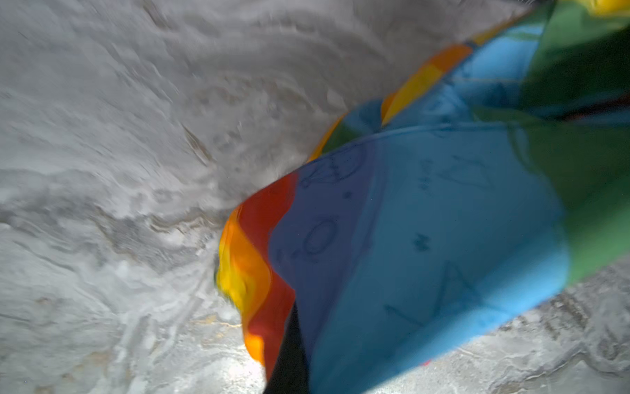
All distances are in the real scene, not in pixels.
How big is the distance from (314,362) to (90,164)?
0.980 feet

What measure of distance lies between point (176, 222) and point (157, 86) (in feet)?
0.48

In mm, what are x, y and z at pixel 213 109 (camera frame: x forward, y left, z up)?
(274, 122, 99)

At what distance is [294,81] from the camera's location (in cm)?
30.4

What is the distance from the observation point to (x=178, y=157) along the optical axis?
25.9 centimetres

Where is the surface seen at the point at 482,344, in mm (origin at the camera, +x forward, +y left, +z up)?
(335, -231, -189)

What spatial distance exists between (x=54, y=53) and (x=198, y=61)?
0.470 feet

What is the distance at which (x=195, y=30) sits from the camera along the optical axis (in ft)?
0.91

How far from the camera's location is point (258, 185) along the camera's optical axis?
27.8 cm

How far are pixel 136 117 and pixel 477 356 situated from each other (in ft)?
1.69

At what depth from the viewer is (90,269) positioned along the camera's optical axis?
0.752 ft

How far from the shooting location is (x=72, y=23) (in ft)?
0.80

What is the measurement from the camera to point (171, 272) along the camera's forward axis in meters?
0.25

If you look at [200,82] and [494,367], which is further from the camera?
[494,367]

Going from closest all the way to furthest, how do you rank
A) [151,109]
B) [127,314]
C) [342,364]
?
[342,364] < [127,314] < [151,109]

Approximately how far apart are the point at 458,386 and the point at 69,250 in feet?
1.55

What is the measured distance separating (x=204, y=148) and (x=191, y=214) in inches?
2.84

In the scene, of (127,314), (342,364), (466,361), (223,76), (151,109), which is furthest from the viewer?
(466,361)

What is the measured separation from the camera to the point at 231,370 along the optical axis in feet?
0.83

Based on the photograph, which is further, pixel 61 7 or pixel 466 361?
pixel 466 361

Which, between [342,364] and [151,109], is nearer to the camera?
[342,364]

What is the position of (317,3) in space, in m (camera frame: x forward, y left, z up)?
(0.326, -0.004, 0.263)

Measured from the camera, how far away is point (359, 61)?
1.095 ft
